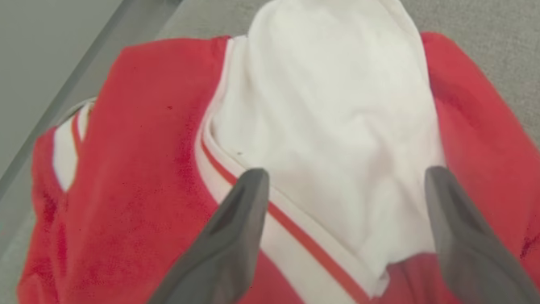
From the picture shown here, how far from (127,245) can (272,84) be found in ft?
0.22

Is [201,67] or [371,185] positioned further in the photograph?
[201,67]

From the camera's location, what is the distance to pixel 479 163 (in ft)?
0.37

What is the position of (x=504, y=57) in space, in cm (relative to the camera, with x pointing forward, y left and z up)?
(18.2, -11.8, 4.9)

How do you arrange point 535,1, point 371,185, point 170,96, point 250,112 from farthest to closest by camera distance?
1. point 535,1
2. point 170,96
3. point 250,112
4. point 371,185

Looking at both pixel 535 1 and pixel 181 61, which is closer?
pixel 181 61

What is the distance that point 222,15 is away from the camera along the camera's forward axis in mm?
237

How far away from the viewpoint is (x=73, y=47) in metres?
0.66

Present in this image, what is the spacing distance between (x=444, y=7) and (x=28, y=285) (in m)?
0.23

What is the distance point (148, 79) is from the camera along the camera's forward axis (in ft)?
0.52

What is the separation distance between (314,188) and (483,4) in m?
0.16

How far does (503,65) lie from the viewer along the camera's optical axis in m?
0.18

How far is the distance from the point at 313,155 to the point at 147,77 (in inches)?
2.99

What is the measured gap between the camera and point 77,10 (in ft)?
2.09

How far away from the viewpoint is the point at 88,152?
151 mm

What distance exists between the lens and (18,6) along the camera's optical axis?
55.1 centimetres

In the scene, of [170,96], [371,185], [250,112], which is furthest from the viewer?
[170,96]

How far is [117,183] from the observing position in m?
0.14

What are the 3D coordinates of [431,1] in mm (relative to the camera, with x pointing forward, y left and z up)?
(207, -89, 85)

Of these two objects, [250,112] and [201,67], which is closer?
[250,112]

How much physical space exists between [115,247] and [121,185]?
20 millimetres

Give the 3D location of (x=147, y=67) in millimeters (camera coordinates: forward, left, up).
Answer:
(161, 45, 32)

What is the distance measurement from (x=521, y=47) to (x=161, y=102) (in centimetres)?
17.3
